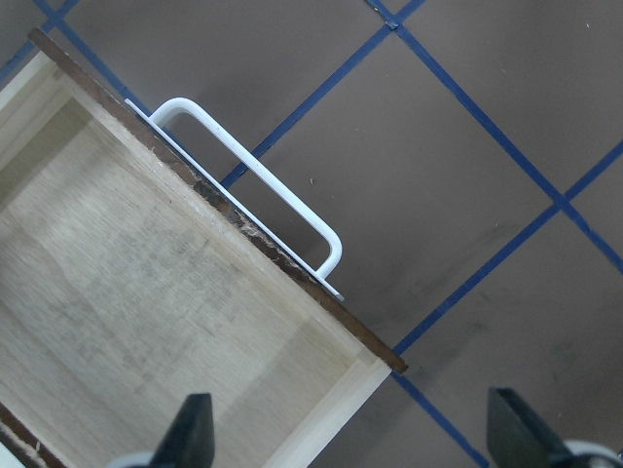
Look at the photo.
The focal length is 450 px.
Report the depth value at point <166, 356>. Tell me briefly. Point <166, 356> sits 34.5 cm from the camera.
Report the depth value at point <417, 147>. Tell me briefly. Point <417, 147> sits 44.8 cm from the camera.
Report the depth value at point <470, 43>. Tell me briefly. Point <470, 43> sits 44.1 cm from the camera.
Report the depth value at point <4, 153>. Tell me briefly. Point <4, 153> sits 32.9 cm from the camera.
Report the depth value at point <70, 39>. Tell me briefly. Point <70, 39> sits 45.5 cm from the camera.
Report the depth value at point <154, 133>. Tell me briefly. Point <154, 133> sits 29.2 cm from the camera.
